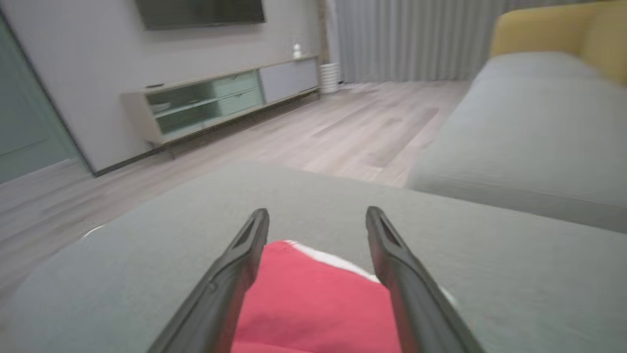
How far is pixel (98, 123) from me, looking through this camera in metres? The distance between the camera and pixel (98, 123) comes out to 1.68 metres.
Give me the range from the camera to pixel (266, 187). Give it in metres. Along the camera's viewing axis, pixel (266, 187) is 0.45 metres out.
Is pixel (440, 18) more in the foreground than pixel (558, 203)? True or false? False
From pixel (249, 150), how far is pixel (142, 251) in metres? Straight-line distance, pixel (249, 150) to pixel (142, 251): 1.53 metres.
